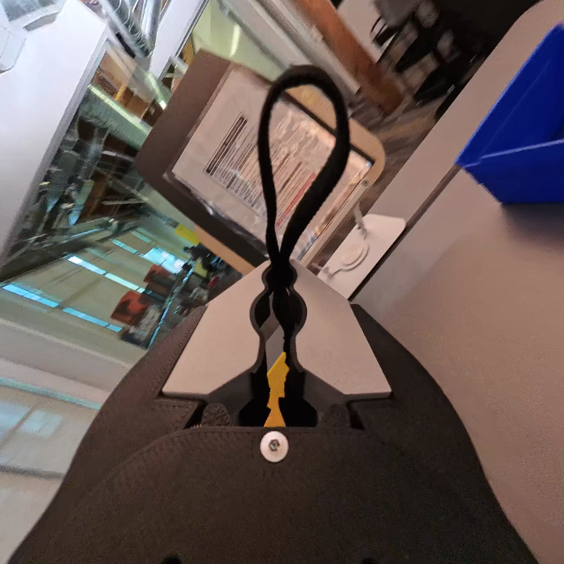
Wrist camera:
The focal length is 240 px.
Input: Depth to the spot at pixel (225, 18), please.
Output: 3.200 m
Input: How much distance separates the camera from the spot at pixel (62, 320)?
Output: 2.813 m
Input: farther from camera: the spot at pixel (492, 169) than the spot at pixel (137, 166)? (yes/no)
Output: no
